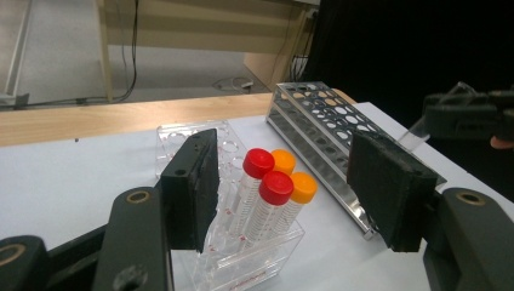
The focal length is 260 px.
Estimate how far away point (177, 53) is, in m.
2.268
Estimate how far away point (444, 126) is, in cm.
18.7
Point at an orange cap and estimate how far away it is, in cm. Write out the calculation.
Pixel: (304, 182)
Opposite edges: (303, 172), (303, 203)
Apparent size = 203 - 172 = 31 px
Physical size: about 2.1 cm
Depth = focal length * physical size / apparent size = 260 * 2.1 / 31 = 17.6 cm
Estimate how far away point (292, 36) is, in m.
1.728
